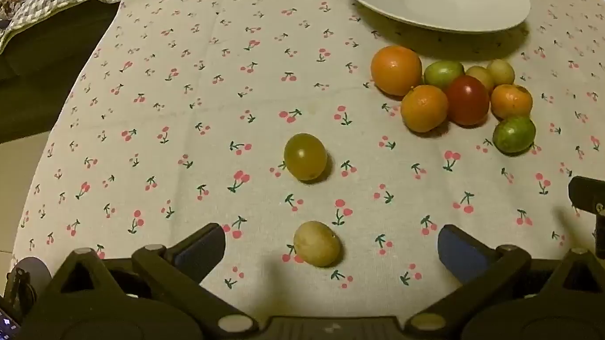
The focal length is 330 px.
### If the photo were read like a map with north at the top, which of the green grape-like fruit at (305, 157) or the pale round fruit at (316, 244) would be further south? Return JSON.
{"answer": "the pale round fruit"}

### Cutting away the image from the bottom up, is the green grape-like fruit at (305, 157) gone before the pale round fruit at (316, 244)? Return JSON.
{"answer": "no"}

